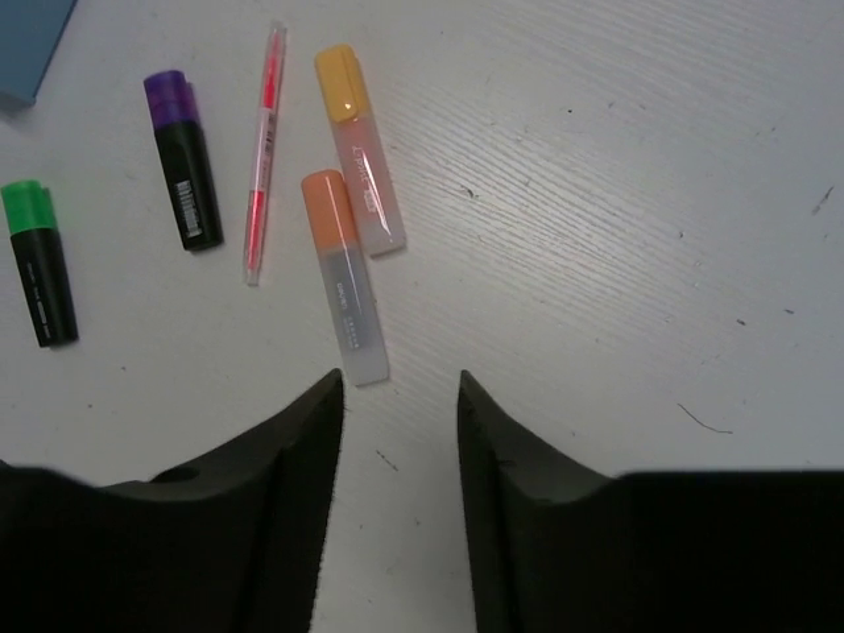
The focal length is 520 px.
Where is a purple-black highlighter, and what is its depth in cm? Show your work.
Location: (180, 139)
Opposite edges: (163, 71), (206, 248)
Apparent size = sqrt((206 - 163)^2 + (248 - 71)^2) = 182 px
True size: about 10.7 cm
Depth = focal length * true size / apparent size = 520 * 10.7 / 182 = 30.6 cm
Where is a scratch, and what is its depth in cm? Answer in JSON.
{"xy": [687, 412], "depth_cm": 25.7}
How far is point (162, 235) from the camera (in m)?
0.32
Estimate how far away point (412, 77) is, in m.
0.29
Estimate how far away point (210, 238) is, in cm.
30.0
